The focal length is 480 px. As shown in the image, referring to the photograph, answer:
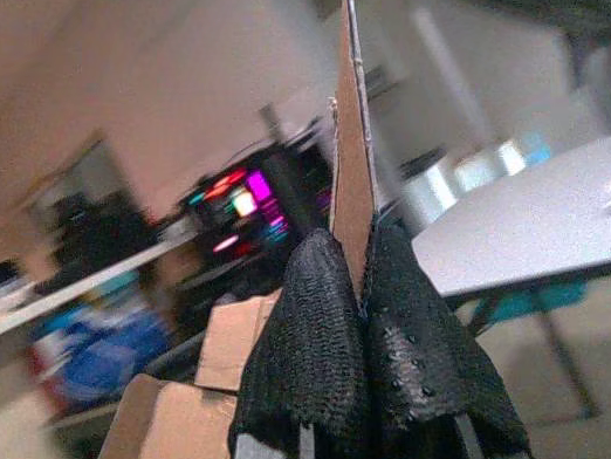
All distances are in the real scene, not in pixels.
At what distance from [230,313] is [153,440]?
0.063 metres

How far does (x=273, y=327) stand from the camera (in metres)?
0.069

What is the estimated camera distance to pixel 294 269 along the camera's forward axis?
0.078 m

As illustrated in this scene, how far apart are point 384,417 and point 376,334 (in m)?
0.011

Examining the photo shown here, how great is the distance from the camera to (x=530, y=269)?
2.004 ft

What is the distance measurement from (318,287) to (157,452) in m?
0.172

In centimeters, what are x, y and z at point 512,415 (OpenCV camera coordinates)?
(2.7, 2.4, 6.1)

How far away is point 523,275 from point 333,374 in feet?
2.028

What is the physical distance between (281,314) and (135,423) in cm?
17.0

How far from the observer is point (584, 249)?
575 millimetres

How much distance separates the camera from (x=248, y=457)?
59 mm

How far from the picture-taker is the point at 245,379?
0.216 ft

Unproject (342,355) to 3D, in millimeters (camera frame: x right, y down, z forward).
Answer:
(5, 16, 62)

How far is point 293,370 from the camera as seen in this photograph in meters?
0.062

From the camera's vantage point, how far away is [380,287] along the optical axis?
2.82 inches

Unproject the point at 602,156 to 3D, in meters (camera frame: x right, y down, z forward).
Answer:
(0.555, -0.137, 0.867)

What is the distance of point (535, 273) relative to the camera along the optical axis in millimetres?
594
